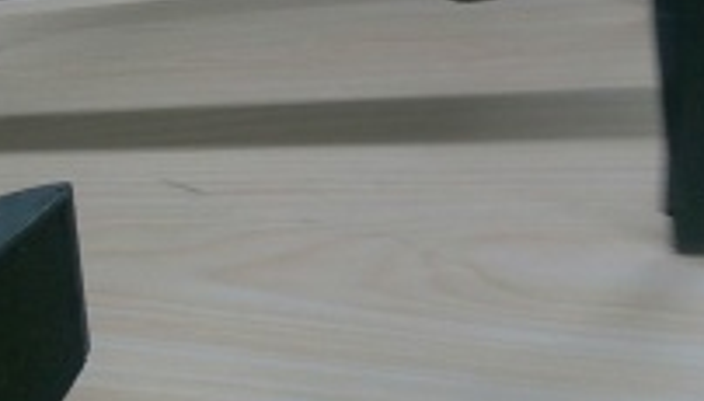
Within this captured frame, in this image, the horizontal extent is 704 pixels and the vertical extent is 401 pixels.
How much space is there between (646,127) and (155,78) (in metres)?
0.312

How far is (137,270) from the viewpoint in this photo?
1.029 feet

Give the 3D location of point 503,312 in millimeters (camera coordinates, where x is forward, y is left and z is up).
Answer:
(255, -51, -37)

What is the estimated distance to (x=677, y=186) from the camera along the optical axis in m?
0.242

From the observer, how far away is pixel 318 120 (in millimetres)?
402

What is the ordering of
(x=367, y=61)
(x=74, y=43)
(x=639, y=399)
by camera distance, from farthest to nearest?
(x=74, y=43), (x=367, y=61), (x=639, y=399)

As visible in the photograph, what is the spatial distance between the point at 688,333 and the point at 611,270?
0.120 feet

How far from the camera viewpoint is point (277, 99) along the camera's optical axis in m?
0.432

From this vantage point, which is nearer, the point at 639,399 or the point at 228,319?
the point at 639,399

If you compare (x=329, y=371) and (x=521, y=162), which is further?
(x=521, y=162)

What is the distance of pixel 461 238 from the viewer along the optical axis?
291mm

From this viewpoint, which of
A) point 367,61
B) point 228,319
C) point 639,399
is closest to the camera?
point 639,399

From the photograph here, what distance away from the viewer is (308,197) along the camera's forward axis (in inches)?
13.30

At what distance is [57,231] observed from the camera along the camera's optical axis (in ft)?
0.282

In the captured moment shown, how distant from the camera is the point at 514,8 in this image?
0.488 m

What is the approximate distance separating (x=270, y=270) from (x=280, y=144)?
103 millimetres

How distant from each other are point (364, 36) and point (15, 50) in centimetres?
30.4

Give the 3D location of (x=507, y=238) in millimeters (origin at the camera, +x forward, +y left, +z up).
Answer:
(286, -59, -14)

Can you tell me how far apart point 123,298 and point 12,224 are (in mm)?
230

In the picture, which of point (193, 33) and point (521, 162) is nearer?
point (521, 162)

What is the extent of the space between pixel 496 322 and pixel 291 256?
0.091 m

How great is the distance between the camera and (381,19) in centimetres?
51.8

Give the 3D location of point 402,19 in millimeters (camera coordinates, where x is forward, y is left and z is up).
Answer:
(510, -35, 124)
